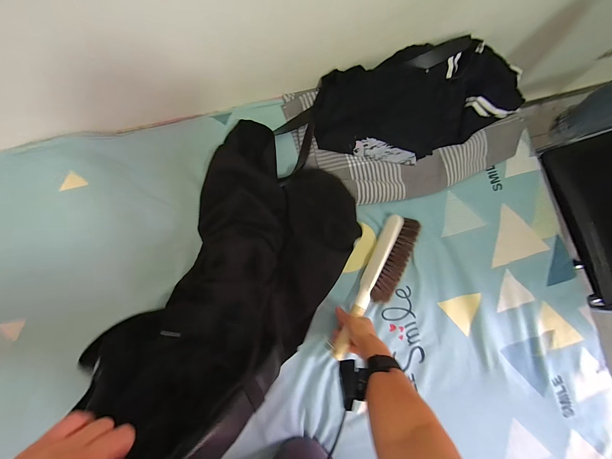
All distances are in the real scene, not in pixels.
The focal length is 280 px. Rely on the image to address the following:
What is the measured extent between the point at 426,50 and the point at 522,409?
0.86m

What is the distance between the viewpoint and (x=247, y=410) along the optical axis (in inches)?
11.85

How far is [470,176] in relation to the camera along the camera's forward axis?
0.69 meters

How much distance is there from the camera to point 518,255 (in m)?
0.69

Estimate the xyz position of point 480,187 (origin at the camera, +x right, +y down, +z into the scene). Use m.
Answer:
(0.444, -0.106, 0.701)

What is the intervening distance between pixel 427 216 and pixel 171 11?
0.69m

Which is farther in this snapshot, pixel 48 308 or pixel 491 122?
pixel 491 122

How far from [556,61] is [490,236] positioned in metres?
1.03

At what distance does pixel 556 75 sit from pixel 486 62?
2.914ft

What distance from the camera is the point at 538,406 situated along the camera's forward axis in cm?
64.7

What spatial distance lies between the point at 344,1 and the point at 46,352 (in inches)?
36.64

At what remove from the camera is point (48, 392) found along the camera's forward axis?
55.4 centimetres

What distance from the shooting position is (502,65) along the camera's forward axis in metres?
0.63

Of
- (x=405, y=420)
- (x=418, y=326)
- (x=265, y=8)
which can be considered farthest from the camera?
(x=418, y=326)

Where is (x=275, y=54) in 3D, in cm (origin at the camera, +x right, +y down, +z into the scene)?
(-6.7, -38.7, 60.8)

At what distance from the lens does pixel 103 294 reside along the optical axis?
23.14 inches

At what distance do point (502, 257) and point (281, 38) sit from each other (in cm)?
73.1

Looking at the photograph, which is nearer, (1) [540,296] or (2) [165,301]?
(2) [165,301]

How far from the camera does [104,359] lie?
0.46 m

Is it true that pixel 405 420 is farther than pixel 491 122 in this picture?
No

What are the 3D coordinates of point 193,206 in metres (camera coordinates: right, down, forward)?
(-0.254, -0.051, 0.620)

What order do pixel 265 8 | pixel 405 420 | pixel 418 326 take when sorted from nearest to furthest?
1. pixel 405 420
2. pixel 265 8
3. pixel 418 326

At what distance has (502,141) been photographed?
0.67 m
